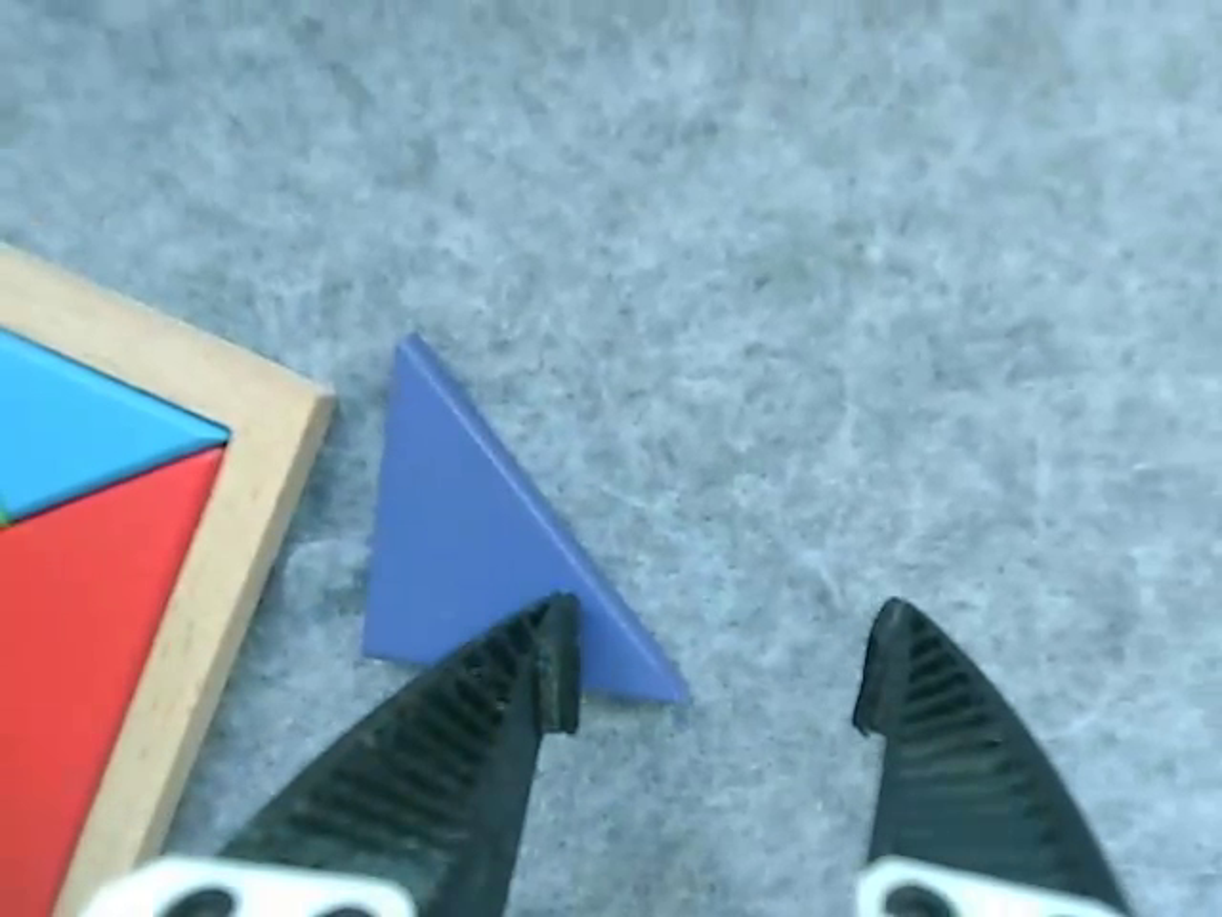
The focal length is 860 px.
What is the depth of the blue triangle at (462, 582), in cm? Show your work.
Actual size ≈ 3.6 cm
Opposite edges: (367, 656), (554, 513)
Apparent size = √((554 − 367)² + (656 − 513)²) = 235 px
Distance from the camera = focal length × actual size / apparent size = 860 × 3.6 / 235 = 13.2 cm
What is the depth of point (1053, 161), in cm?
12.3
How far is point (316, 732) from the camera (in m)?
0.136
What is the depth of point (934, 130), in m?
0.123
